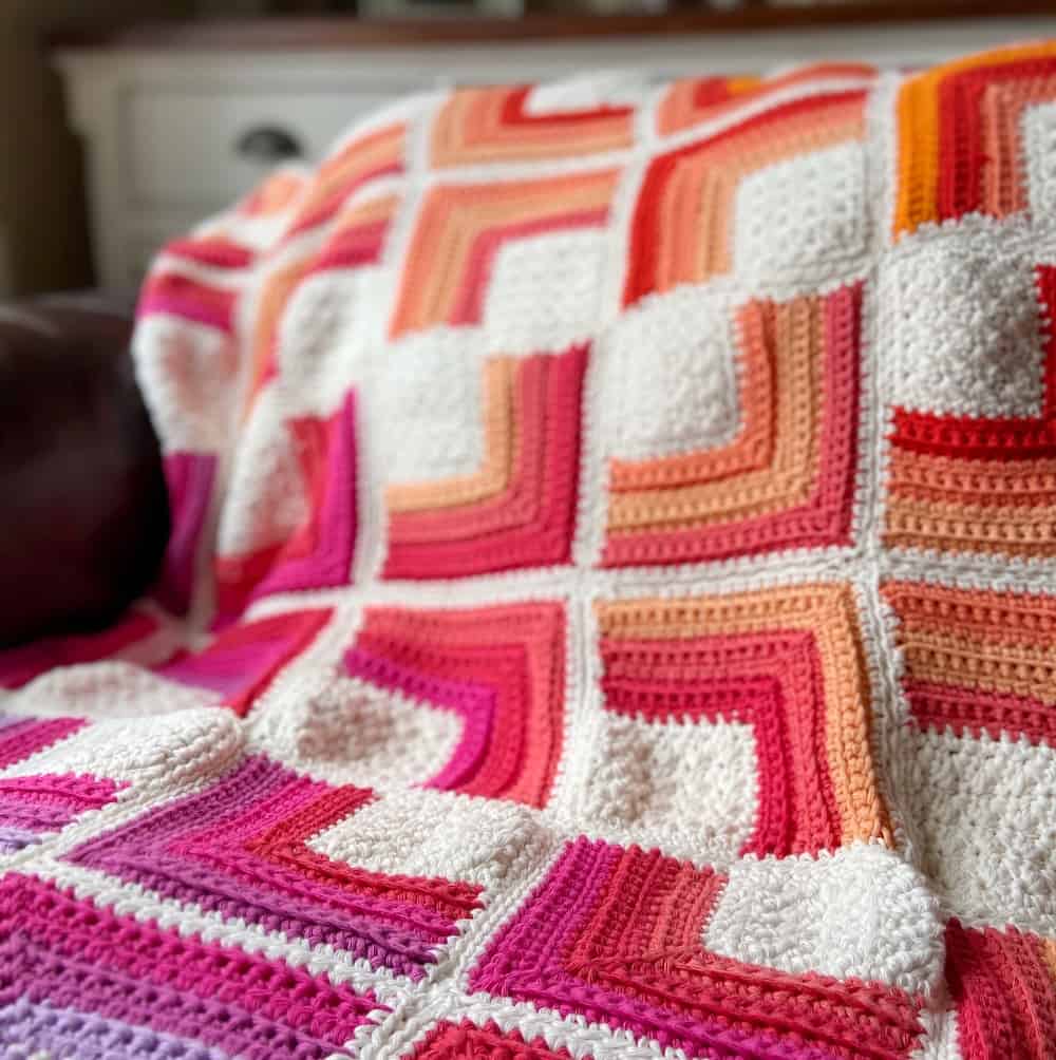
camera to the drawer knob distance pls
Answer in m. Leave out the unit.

2.32

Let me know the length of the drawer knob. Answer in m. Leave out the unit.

0.09

